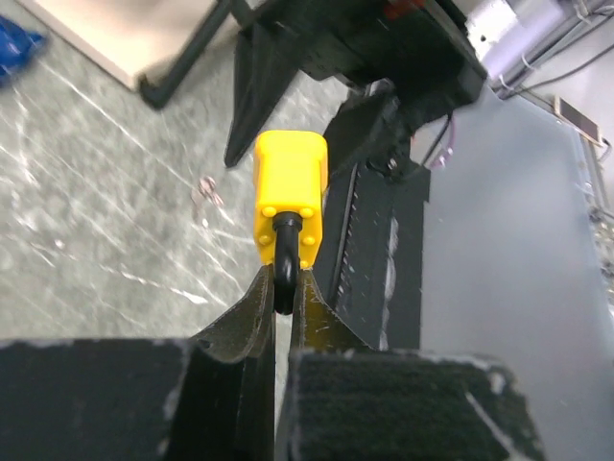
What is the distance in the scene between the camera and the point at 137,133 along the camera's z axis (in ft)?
1.441

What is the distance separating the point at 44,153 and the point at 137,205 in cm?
10.8

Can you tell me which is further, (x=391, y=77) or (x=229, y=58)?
(x=229, y=58)

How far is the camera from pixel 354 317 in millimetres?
444

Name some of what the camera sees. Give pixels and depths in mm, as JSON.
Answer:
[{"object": "yellow padlock", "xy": [290, 197], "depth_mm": 125}]

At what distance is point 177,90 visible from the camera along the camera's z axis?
48.6cm

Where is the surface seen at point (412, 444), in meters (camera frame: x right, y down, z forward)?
(0.009, 0.017, 0.030)

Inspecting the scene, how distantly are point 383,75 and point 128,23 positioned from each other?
0.403 m

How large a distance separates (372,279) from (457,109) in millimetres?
304

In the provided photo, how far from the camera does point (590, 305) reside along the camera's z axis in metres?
0.615

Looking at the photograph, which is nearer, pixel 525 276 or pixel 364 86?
pixel 364 86

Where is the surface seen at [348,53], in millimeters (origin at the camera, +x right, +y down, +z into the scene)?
(24, -99, 207)

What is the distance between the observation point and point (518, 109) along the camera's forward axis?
800 mm

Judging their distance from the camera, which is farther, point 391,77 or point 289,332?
point 391,77

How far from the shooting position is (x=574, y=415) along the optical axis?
505 millimetres

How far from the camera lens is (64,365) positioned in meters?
0.034

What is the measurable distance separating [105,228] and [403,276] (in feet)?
1.170

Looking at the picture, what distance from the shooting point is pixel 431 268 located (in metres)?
0.518
